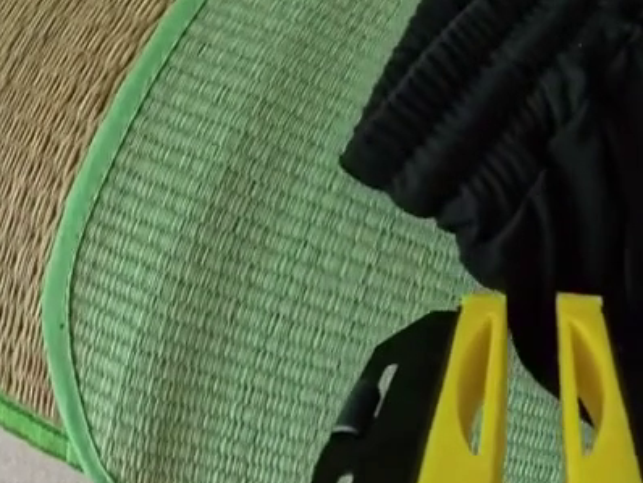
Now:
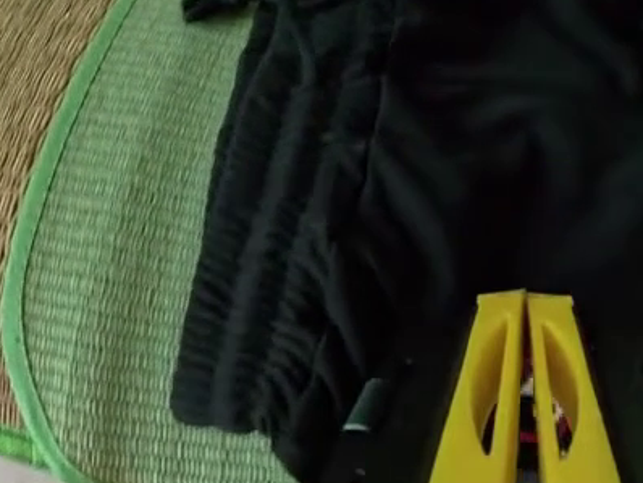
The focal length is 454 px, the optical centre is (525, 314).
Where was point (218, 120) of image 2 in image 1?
[349, 104]
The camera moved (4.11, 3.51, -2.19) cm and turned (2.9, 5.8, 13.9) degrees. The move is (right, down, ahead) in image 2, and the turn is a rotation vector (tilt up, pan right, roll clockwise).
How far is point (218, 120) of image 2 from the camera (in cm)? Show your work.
Match in image 1: (349, 104)
Lens distortion: too large to triangulate
Depth ≈ 15.6 cm
